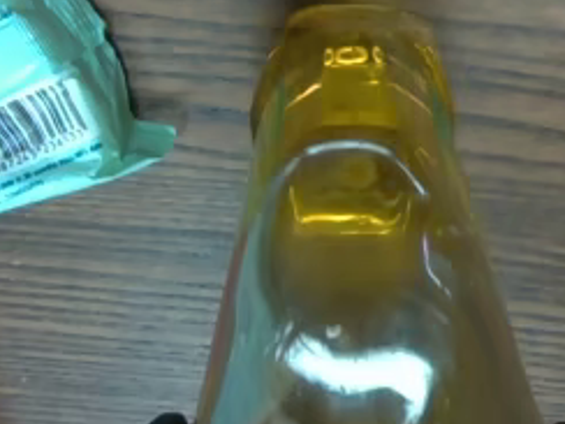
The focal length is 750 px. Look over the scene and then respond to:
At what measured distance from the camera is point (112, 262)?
209 mm

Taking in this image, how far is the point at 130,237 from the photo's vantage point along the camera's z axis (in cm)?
20.5

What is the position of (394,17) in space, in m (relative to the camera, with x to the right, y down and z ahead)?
(0.027, -0.046, 0.174)

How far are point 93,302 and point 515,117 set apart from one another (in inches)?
4.84

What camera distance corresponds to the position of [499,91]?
7.05 inches

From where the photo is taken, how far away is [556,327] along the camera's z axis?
205 millimetres

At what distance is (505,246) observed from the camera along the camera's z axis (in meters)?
0.196

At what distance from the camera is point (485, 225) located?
0.637 ft

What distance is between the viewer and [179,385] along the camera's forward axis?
223mm

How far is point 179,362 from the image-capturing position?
220 millimetres

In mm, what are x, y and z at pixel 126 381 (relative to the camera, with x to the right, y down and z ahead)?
(-43, 48, 224)

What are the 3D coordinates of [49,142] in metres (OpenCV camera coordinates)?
(-0.050, -0.016, 0.174)

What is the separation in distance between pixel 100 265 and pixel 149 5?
71mm

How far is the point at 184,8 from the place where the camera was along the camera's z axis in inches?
7.05

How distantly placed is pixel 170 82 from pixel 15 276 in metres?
0.071
